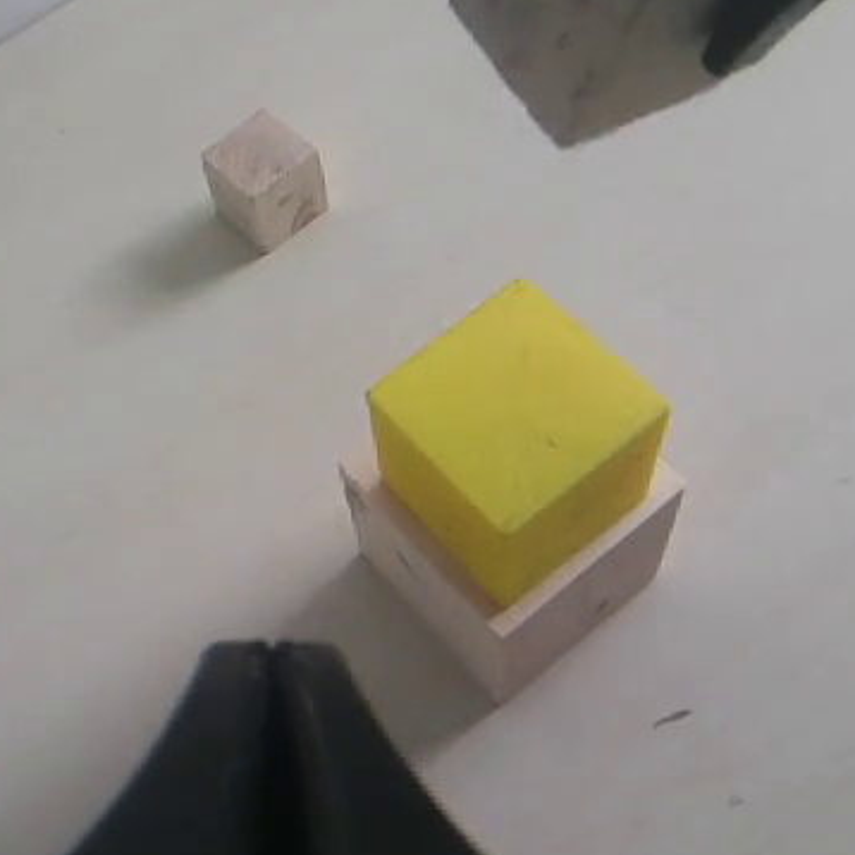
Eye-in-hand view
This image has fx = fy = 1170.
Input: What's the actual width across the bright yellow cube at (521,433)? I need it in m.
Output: 0.075m
